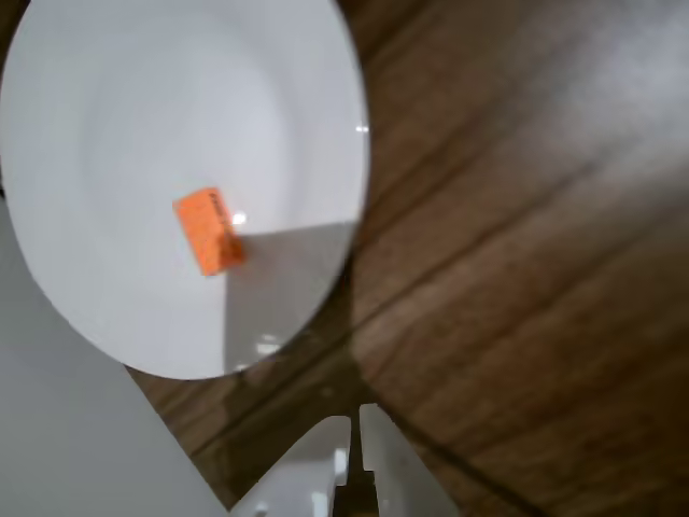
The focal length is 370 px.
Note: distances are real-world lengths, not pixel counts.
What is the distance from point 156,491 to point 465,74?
0.255 metres

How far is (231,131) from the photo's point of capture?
0.550 feet

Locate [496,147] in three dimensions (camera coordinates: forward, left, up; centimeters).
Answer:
(13.3, -6.5, 4.8)

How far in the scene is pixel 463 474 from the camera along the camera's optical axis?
15.4cm

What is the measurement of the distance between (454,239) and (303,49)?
89mm

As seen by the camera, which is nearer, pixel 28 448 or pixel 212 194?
pixel 212 194

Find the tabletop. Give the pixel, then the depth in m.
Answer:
(538, 236), 0.132 m

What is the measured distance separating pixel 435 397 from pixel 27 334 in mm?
239

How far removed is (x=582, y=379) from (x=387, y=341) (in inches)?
2.75

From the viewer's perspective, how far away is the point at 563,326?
132 millimetres

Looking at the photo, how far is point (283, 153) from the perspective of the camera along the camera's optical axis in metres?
0.152

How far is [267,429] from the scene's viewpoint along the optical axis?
7.58 inches

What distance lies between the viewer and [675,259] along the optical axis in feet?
0.384

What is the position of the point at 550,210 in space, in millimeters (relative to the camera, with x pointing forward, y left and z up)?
(129, -81, 25)

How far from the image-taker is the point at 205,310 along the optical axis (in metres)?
0.178

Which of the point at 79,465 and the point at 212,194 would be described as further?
the point at 79,465

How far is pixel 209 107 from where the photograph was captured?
17.1 centimetres

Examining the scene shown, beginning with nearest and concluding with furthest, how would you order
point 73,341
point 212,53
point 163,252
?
point 212,53
point 163,252
point 73,341

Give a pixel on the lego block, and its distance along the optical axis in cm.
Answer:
[208, 231], 16.5 cm
